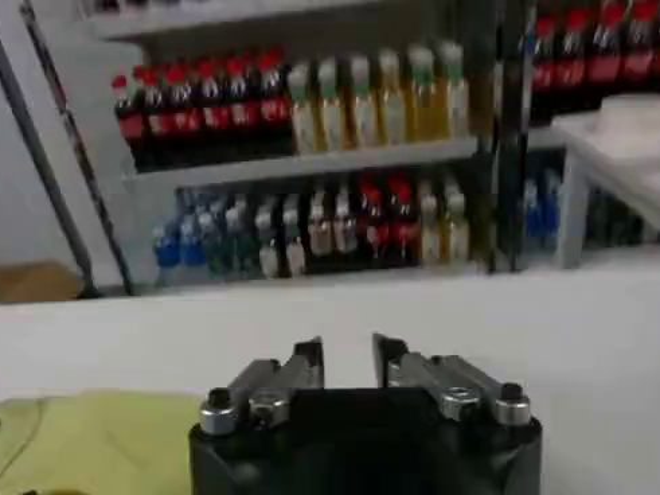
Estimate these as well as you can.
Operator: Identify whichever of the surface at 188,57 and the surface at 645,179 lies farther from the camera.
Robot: I think the surface at 188,57.
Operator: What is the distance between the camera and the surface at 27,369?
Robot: I'd say 37cm.
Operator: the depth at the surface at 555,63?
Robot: It's about 98cm away.
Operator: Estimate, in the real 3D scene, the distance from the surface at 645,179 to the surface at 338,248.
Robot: Best guess: 73cm.
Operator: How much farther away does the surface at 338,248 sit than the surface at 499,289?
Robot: Around 80cm deeper.
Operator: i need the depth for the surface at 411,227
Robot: That's 113cm.
